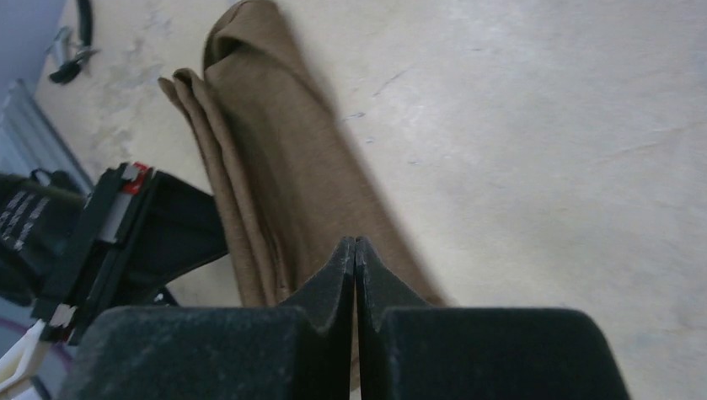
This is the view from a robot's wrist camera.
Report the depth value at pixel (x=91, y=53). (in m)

Estimated at 0.439 m.

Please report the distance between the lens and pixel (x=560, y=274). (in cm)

Maybe 19.4 cm.

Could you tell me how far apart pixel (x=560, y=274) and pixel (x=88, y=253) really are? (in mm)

That's roughly 245 mm.

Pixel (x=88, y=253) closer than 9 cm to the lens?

no

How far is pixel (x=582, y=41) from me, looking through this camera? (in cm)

Depth: 19.2 cm.

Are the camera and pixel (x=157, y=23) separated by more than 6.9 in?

yes

